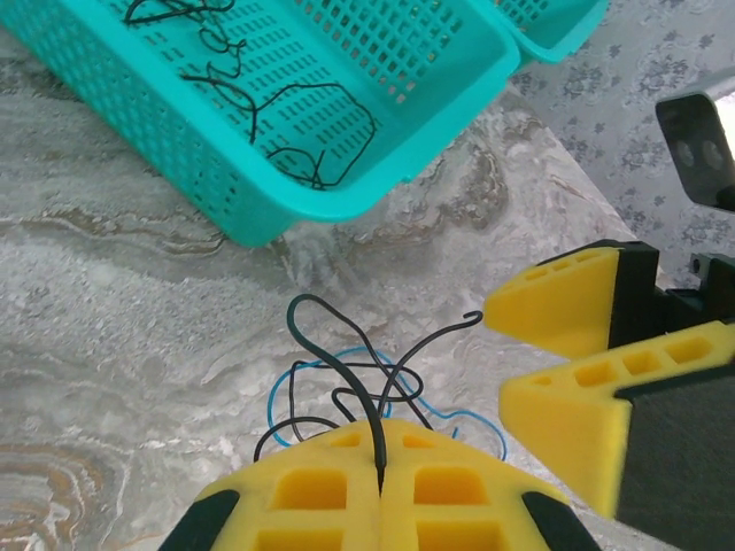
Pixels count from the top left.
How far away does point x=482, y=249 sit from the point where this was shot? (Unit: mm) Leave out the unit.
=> 370
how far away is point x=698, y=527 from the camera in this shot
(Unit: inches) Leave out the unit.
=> 4.2
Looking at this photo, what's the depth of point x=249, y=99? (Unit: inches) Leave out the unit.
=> 12.3
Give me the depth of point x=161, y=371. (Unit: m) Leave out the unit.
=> 0.218
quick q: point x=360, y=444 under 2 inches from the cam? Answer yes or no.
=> no
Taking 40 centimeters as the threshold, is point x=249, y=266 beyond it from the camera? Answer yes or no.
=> no
